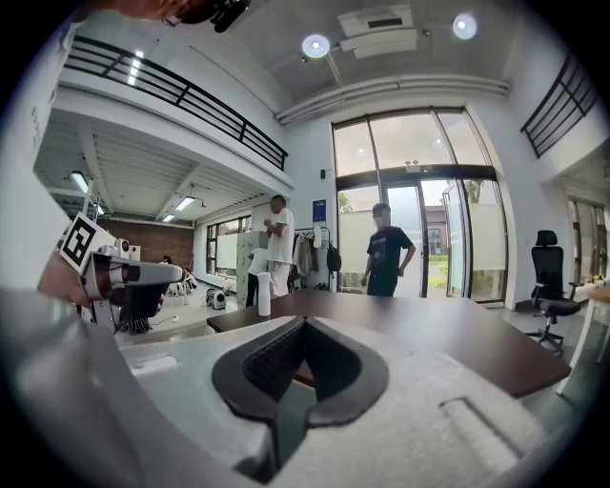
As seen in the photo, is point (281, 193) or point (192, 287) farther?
point (192, 287)

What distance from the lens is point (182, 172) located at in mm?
2037

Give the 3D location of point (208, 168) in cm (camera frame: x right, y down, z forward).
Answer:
(-176.3, -140.1, 209.1)

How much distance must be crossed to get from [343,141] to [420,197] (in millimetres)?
2127

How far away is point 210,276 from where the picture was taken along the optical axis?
4.914 meters

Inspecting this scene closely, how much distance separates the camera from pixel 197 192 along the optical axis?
2.910 m

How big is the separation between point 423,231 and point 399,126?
2369 millimetres

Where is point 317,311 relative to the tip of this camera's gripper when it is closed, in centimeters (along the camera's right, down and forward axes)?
(5.7, 26.0, 56.3)

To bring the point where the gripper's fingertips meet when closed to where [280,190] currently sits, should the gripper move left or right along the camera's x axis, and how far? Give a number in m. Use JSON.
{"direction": "left", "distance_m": 0.550}

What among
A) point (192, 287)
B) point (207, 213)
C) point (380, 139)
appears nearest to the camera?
point (380, 139)

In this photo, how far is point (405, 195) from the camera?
2329 mm

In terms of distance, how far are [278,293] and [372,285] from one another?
1062mm

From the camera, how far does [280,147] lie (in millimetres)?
3033

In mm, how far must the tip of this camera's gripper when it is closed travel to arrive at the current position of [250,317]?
572

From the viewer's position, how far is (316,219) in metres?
2.826

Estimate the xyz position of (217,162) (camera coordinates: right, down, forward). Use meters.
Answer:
(-1.247, -1.176, 1.657)

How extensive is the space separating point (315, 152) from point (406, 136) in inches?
79.94

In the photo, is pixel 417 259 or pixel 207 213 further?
pixel 207 213

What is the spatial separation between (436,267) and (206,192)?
523.3 centimetres

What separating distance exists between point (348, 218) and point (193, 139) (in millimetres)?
2858

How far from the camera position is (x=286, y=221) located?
1682mm

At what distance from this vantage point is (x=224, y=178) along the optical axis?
2.533 meters

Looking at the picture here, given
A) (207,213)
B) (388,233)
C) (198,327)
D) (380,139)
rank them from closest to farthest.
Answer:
(388,233) < (198,327) < (380,139) < (207,213)

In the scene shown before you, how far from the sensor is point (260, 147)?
2544 millimetres

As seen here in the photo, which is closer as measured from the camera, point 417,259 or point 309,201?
point 417,259

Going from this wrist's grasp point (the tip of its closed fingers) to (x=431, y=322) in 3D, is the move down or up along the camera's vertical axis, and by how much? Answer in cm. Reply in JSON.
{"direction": "down", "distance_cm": 25.0}

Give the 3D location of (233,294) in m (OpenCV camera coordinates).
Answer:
(-2.241, 1.465, 4.022)
